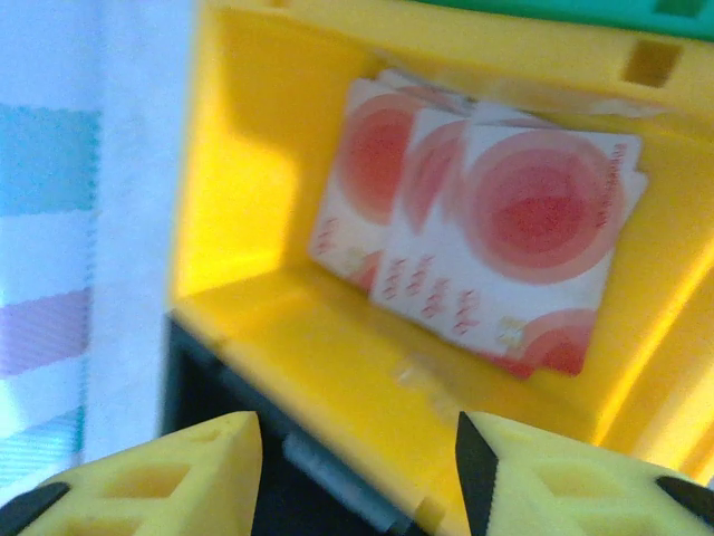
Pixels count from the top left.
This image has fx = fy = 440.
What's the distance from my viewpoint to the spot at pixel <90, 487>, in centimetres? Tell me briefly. The spot at pixel <90, 487> appears at a camera distance of 6.3 centimetres.
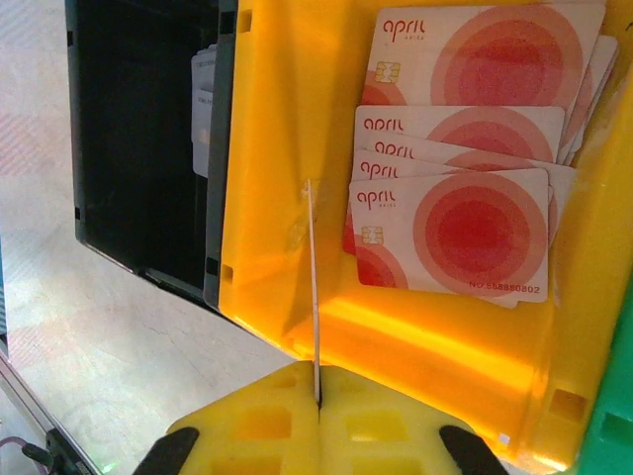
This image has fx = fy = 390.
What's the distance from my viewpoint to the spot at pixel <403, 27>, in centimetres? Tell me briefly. The spot at pixel <403, 27> appears at a camera distance of 16.7 centimetres.
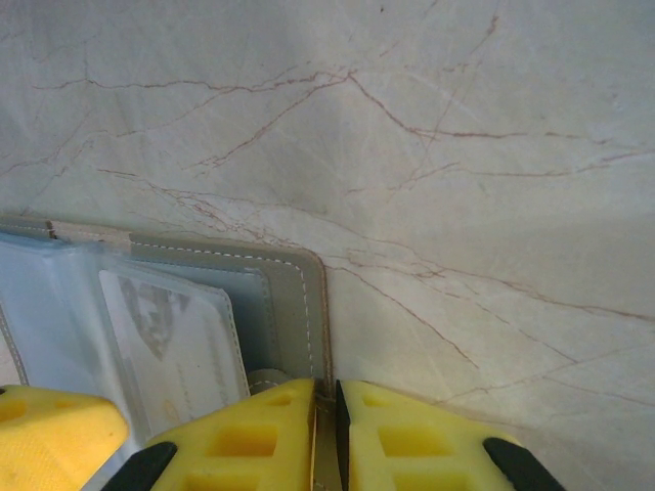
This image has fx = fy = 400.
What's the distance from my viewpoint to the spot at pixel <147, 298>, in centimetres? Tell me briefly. The spot at pixel <147, 298> appears at a camera distance of 10.2 centimetres.
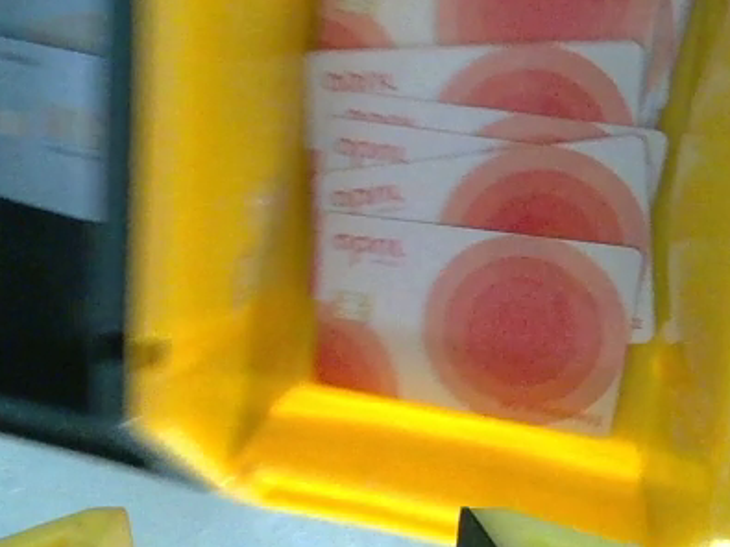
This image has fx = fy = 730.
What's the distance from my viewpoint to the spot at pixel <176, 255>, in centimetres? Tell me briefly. The spot at pixel <176, 255> appears at a camera distance of 16.2 centimetres.
